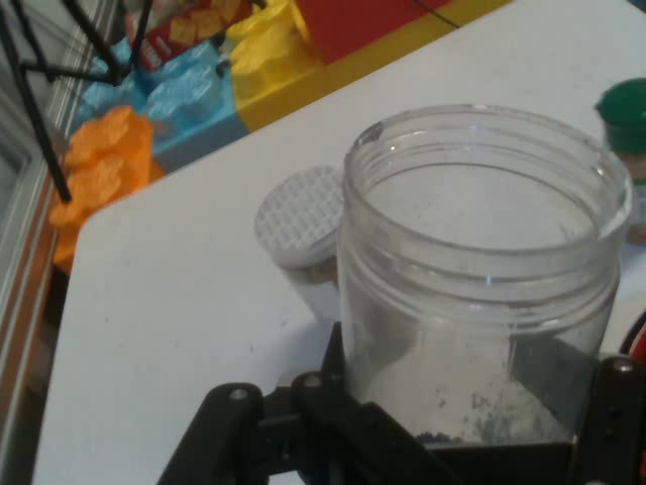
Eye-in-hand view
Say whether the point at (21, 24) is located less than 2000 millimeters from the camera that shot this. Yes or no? Yes.
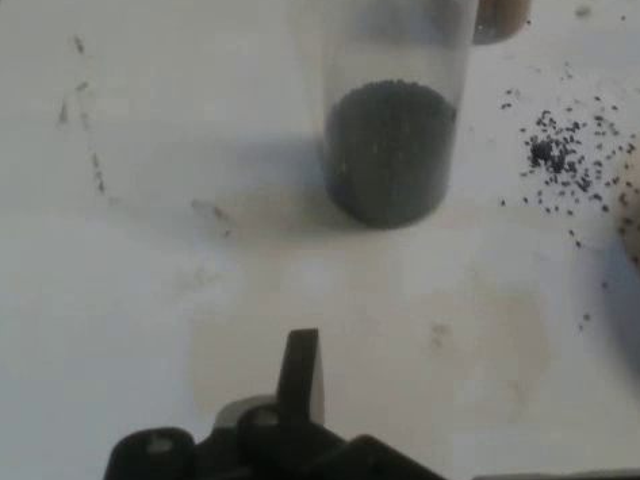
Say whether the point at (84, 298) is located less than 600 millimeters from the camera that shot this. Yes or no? Yes.
